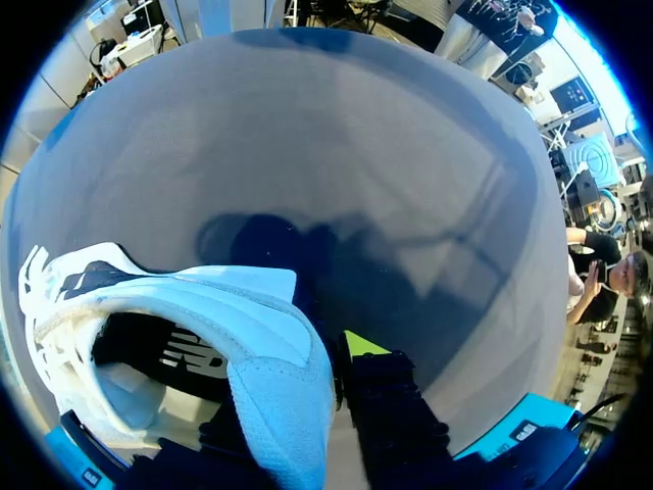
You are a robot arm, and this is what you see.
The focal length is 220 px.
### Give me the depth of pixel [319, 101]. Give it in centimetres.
16.1 centimetres.

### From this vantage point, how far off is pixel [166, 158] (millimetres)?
133 millimetres.

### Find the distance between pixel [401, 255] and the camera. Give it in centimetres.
16.4 centimetres.

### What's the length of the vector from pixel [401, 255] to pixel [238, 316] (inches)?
5.3 inches.

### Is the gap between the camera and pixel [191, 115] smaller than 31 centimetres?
Yes.

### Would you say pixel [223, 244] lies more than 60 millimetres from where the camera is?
Yes.

